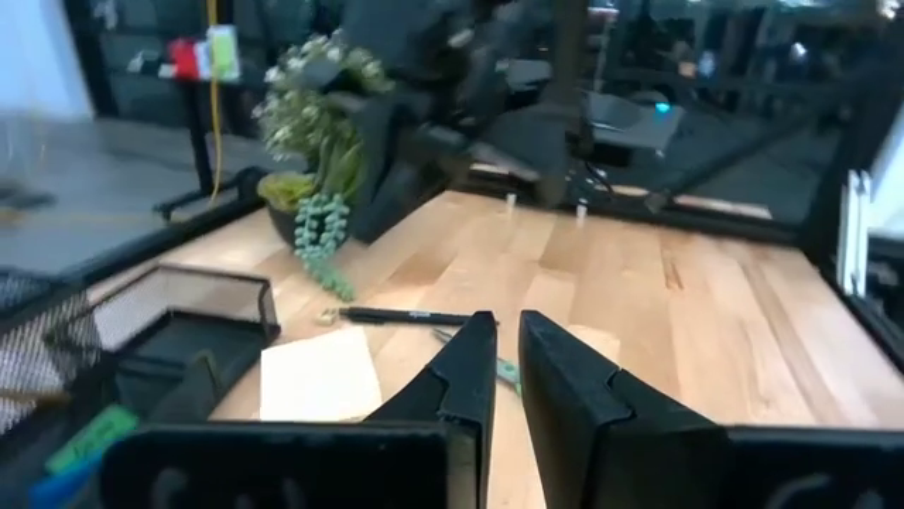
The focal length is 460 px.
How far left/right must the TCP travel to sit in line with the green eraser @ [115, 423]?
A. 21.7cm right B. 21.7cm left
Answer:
B. 21.7cm left
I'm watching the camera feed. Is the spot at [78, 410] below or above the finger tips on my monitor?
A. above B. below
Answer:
B. below
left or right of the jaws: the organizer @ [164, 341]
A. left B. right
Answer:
A. left
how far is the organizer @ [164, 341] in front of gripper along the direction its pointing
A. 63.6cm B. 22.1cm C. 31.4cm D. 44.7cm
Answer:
B. 22.1cm
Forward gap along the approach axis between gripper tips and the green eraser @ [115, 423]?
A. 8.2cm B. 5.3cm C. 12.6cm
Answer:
C. 12.6cm
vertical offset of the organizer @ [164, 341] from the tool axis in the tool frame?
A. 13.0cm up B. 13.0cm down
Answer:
B. 13.0cm down
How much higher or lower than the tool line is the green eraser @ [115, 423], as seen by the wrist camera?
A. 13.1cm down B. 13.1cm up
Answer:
A. 13.1cm down
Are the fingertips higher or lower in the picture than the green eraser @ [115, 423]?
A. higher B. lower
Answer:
A. higher
